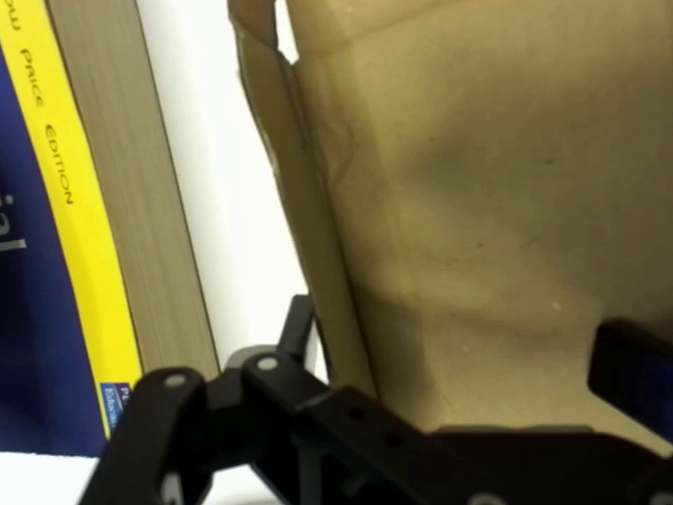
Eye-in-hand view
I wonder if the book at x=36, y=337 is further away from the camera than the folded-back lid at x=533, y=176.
Yep

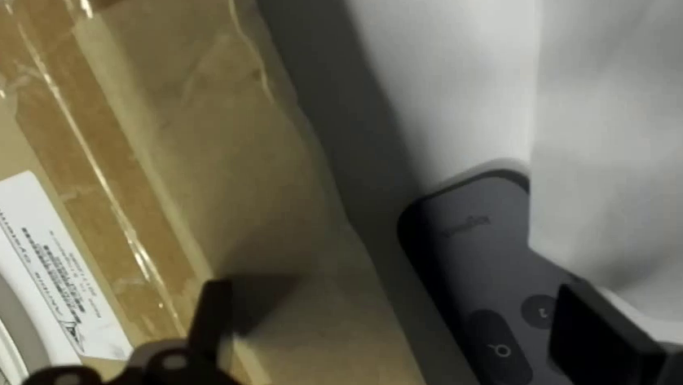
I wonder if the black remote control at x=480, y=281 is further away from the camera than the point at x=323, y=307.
Yep

